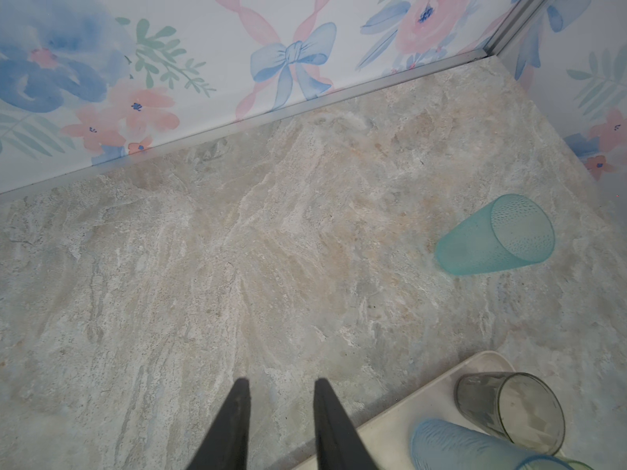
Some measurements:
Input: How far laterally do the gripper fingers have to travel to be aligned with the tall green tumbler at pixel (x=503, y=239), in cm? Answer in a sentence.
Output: The left-right offset of the tall green tumbler at pixel (x=503, y=239) with respect to the end effector is 24.7 cm right.
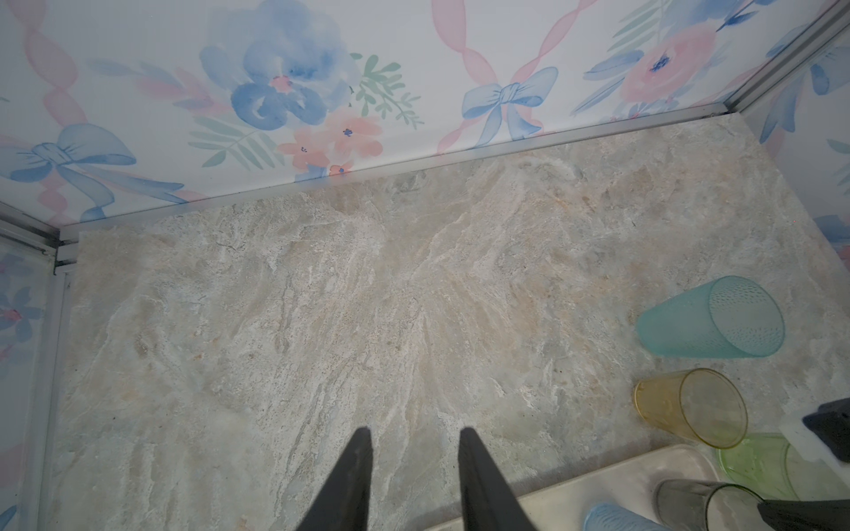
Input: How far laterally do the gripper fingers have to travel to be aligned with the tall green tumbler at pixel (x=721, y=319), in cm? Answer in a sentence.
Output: The left-right offset of the tall green tumbler at pixel (x=721, y=319) with respect to the end effector is 31.3 cm right.
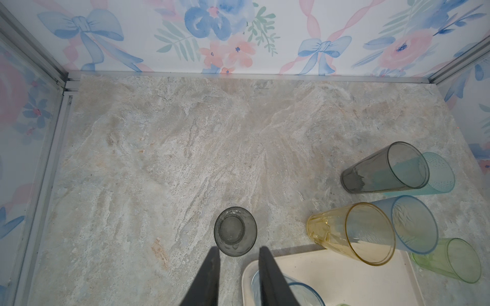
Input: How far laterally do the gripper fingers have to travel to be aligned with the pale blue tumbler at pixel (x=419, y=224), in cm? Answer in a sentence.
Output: The left-right offset of the pale blue tumbler at pixel (x=419, y=224) with respect to the end effector is 30.9 cm right.
